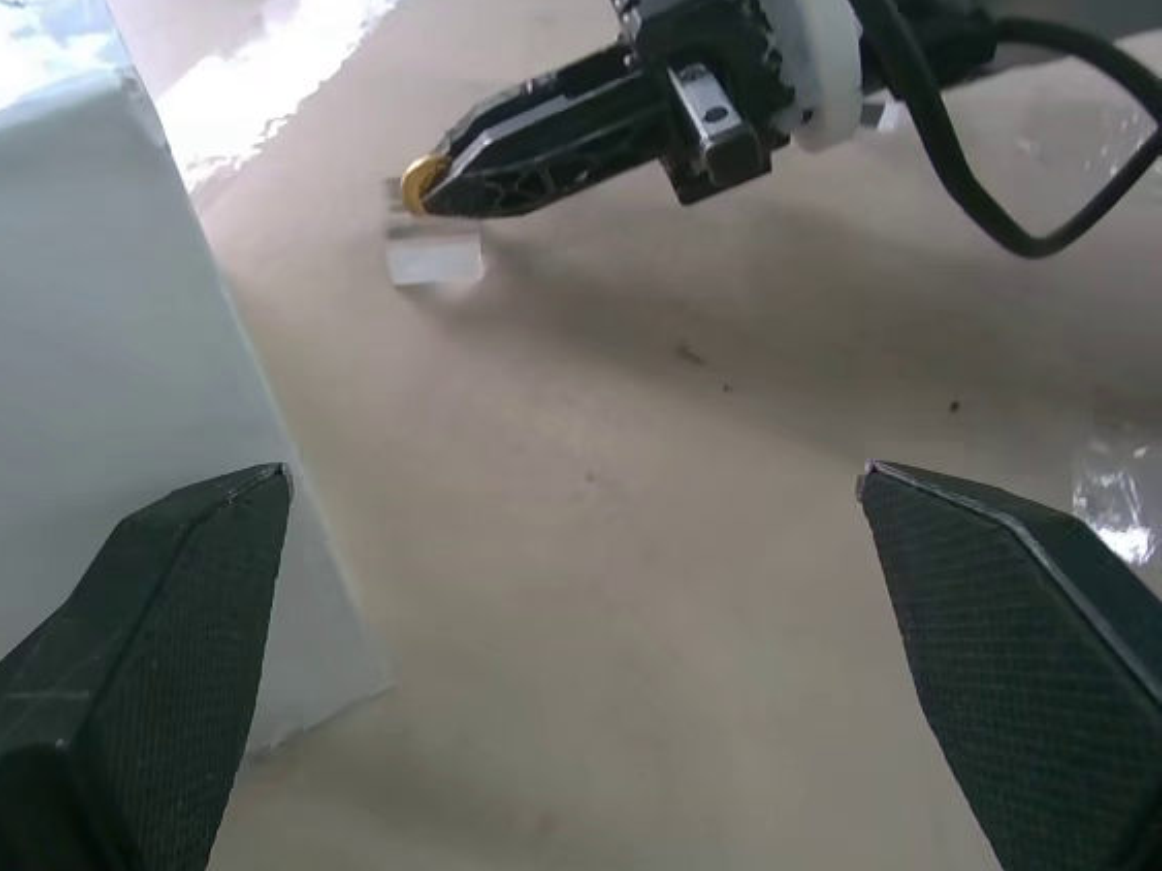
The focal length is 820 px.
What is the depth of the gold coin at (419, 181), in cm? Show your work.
Actual span ≈ 1.9 cm
Opposite edges: (407, 209), (431, 155)
Span in the image = sqrt((431 - 407)^2 + (209 - 155)^2) = 59 px
Depth = focal length * actual span / span in the image = 820 * 1.9 / 59 = 26.4 cm
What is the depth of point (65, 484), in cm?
9.2
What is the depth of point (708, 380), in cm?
22.2
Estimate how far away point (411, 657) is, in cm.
17.5
